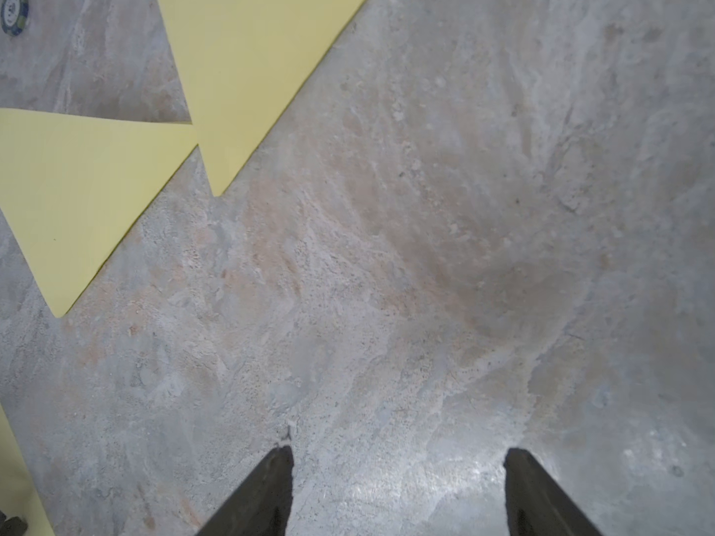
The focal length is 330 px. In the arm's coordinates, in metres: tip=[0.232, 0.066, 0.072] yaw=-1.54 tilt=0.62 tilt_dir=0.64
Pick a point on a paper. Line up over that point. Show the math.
Paper: pixel (257, 15)
Where the gripper would land: (452, 394)
Error right in the image ~ -0.093 m
Error up in the image ~ 0.174 m
Image right, in the arm's axes = (cos(yaw), sin(yaw)) = (cos(-1.54), sin(-1.54)) = (0.031, -1.000)
Image up, in the arm's axes = (-sin(yaw), cos(yaw)) = (1.000, 0.031)
Move = error right * image right + error up * image up = -0.093 * (0.031, -1.000) + 0.174 * (1.000, 0.031) = (0.171, 0.098) m
Goal = tip + move = (0.232, 0.066) + (0.171, 0.098) = (0.403, 0.164) m
Distance to move = sqrt(0.171**2 + 0.098**2) = 0.197 m
Already lined up (within 0.02 m)? 0.197 >= 0.02, so no
